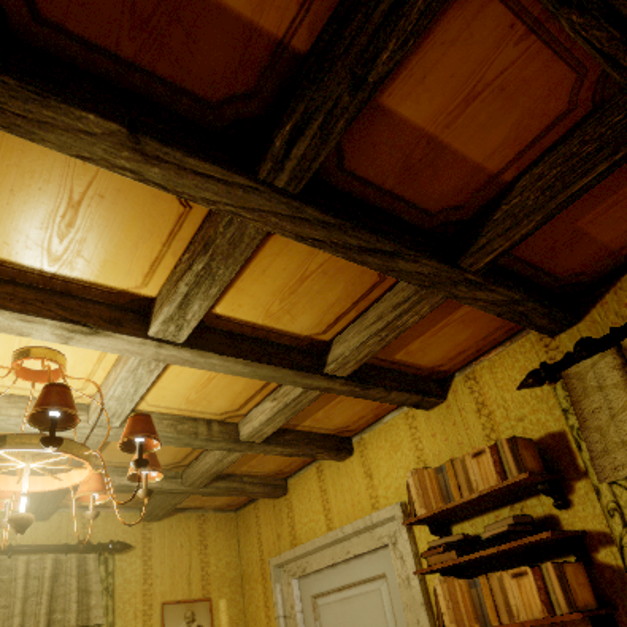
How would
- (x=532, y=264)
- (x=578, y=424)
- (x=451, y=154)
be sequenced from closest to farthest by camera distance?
(x=451, y=154), (x=578, y=424), (x=532, y=264)

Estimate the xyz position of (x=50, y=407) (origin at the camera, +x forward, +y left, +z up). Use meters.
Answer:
(1.54, 0.82, -0.30)

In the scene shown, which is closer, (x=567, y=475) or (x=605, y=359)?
(x=605, y=359)

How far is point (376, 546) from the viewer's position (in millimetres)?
3035

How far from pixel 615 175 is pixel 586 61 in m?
0.52

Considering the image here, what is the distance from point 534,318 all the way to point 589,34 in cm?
127

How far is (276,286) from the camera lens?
2028mm

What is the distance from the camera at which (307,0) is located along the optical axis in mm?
1239

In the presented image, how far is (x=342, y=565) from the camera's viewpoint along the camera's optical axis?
10.9 feet

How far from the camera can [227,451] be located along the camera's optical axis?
3.02m

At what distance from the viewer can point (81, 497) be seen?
2271 millimetres

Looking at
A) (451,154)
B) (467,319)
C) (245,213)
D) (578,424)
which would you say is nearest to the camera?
(245,213)

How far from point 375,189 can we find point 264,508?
3.26m

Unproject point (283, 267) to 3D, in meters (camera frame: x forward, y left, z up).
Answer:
(1.95, 0.12, 0.16)

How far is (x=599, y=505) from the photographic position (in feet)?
6.90

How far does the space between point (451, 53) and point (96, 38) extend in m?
0.86

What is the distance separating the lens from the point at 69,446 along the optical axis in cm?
180

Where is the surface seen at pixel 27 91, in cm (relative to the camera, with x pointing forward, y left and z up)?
(116, 62, 47)

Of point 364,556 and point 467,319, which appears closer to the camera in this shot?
point 467,319

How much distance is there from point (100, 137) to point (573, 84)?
1.29 m

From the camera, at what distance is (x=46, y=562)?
3.30 metres

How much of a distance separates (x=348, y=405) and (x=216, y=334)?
118 centimetres
